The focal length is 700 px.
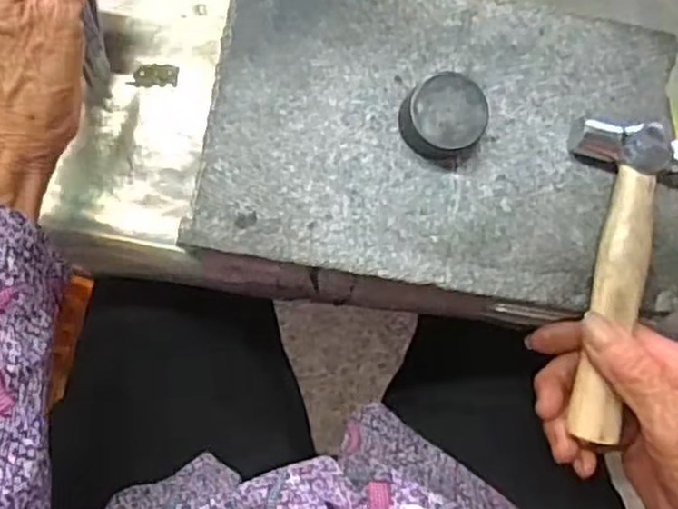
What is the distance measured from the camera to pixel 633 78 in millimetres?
379

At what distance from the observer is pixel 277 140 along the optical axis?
339 millimetres

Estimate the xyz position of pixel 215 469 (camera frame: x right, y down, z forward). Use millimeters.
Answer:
(-71, 121, 397)

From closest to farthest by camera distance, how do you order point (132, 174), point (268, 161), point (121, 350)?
point (268, 161) < point (132, 174) < point (121, 350)

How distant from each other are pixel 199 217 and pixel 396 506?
0.523ft

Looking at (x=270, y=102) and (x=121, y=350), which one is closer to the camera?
(x=270, y=102)

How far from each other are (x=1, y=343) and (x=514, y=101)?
0.268m

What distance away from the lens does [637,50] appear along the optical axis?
38.1cm

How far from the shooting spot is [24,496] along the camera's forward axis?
269 mm

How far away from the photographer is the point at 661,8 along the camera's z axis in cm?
45.3

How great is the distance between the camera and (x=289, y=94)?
0.342 meters

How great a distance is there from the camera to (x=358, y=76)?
1.147ft

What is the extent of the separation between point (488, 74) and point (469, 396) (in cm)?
23.4

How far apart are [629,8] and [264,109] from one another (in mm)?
256

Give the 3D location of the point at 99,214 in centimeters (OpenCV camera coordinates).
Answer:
(-13.4, -2.2, 37.8)

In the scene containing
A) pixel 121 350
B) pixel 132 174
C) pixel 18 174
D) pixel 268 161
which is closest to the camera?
pixel 18 174

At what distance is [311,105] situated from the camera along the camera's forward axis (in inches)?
13.54

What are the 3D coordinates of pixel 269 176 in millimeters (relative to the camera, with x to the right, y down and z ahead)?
(-35, -38, 337)

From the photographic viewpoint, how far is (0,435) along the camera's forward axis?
0.267 metres

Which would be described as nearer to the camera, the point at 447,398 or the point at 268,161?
the point at 268,161

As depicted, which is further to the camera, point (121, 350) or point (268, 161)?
point (121, 350)

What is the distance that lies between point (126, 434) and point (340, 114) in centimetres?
26.7

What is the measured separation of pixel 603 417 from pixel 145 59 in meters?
0.302
